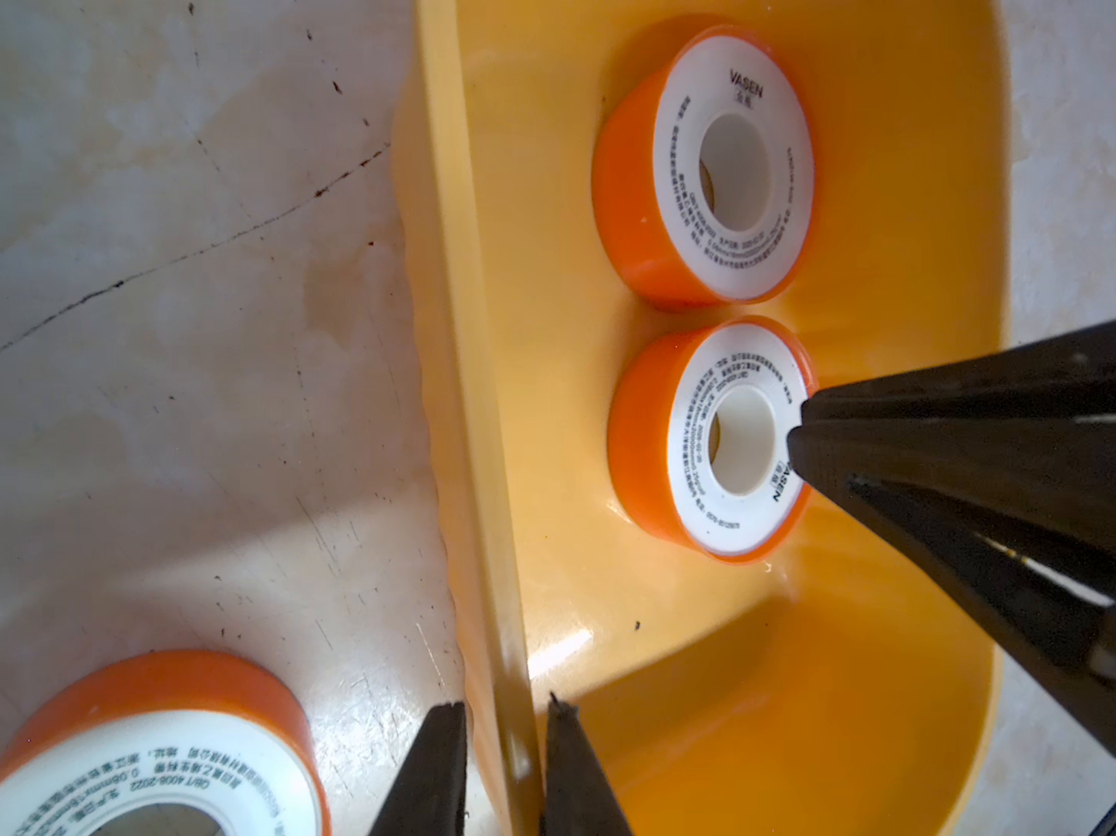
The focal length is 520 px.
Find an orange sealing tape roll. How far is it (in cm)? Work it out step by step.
Location: (710, 393)
Edges: (702, 551), (717, 326)
Span in pixels = sqrt((717 - 702)^2 + (551 - 326)^2) = 225 px
Physical span: about 6.3 cm
Depth = focal length * physical span / span in pixels = 520 * 6.3 / 225 = 14.6 cm
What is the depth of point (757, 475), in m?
0.165
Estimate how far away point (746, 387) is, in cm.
15.8
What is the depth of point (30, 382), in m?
0.104
